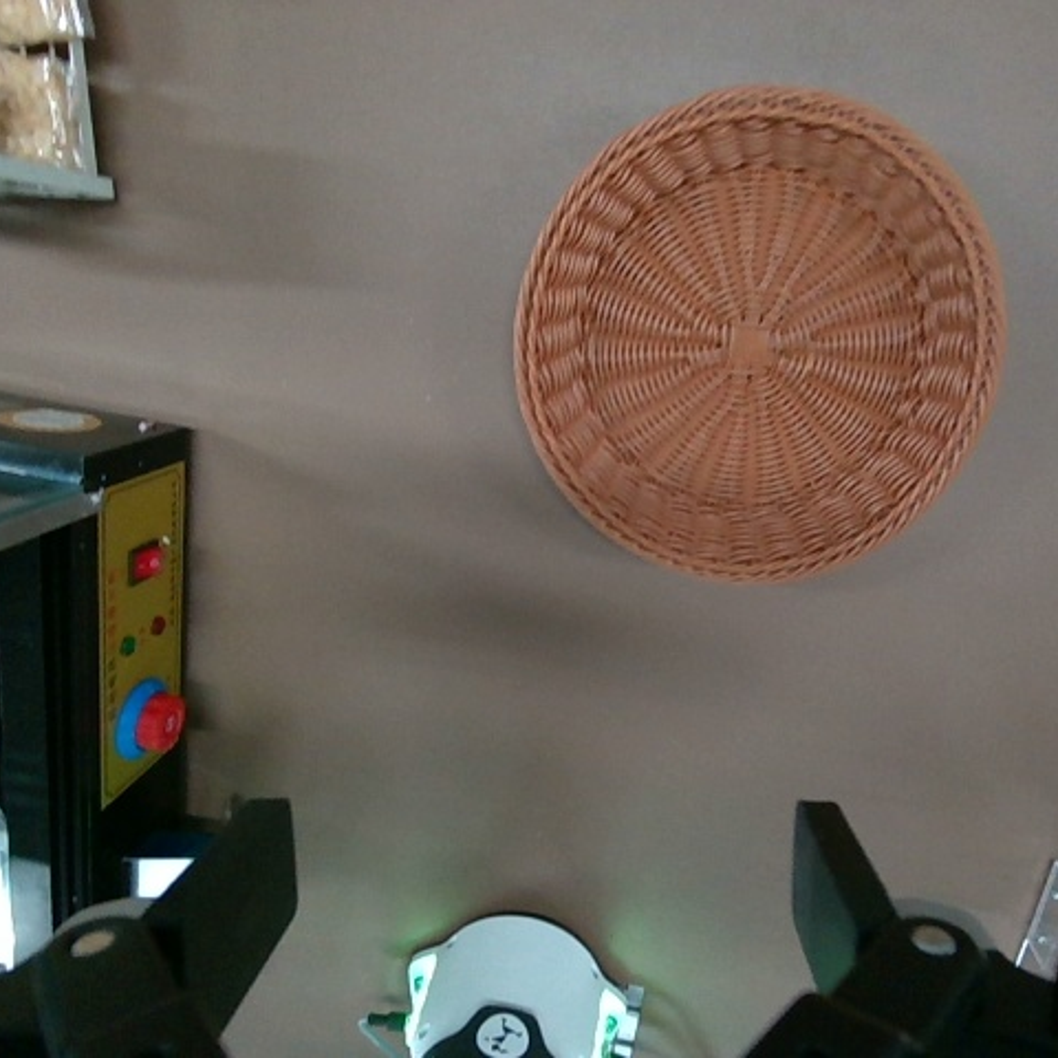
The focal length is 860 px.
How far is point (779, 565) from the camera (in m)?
0.56
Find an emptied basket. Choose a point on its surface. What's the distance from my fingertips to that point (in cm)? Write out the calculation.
Where the fingertips would meet: at (550, 814), depth: about 16.3 cm
Emptied basket: at (763, 314), depth: about 54.8 cm
Ahead = object depth - fingertip depth = 54.8 - 16.3 = 38.5 cm
Right of the fingertips: about 10.8 cm
Down from the fingertips: about -19.8 cm
Total distance = sqrt(ahead^2 + right^2 + down^2) = sqrt(38.5^2 + 10.8^2 + (-19.8)^2) = 44.6 cm
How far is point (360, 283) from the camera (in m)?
0.58
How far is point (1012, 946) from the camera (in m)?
0.68
